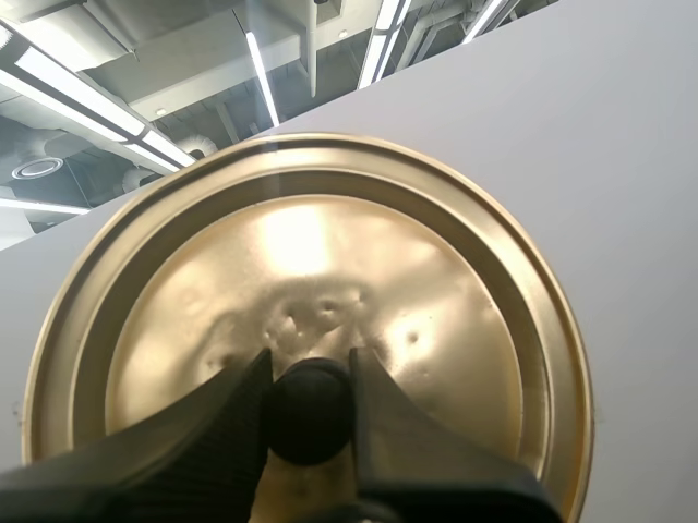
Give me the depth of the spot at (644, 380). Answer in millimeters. About 417mm.
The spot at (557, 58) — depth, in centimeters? Roughly 42.7cm.
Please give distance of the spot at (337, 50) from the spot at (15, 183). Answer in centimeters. Looks like 189.4cm.
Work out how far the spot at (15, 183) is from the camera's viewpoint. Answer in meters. It's 1.992m away.
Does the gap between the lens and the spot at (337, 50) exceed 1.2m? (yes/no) yes
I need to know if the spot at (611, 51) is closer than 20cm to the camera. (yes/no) no
